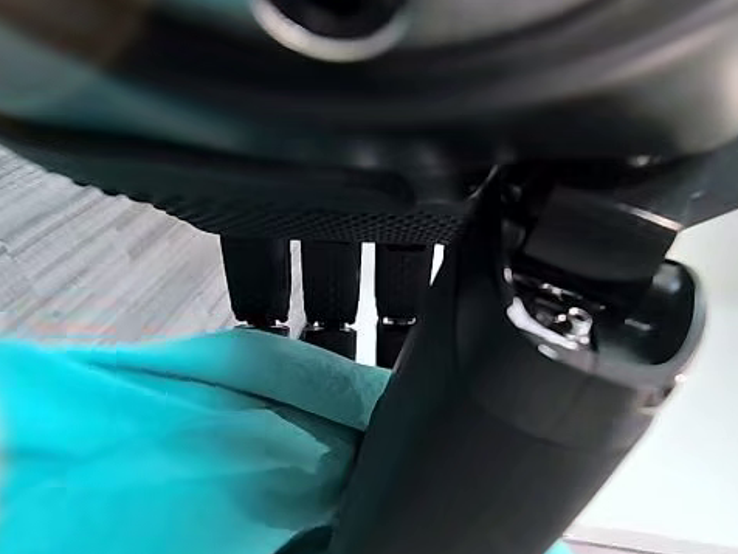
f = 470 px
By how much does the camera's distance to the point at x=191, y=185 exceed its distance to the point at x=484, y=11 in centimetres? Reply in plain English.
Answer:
My estimate is 2.5 centimetres.
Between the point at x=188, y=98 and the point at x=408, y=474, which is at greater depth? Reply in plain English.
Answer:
The point at x=408, y=474 is more distant.
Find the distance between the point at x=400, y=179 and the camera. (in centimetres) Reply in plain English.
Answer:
I'd estimate 6.5 centimetres.
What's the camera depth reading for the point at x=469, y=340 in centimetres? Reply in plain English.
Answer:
6.2 centimetres or so.
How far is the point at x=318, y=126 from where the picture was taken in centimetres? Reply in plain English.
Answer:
The depth is 5.4 centimetres.
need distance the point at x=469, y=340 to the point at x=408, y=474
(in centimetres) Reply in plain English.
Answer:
Best guess: 2.6 centimetres.
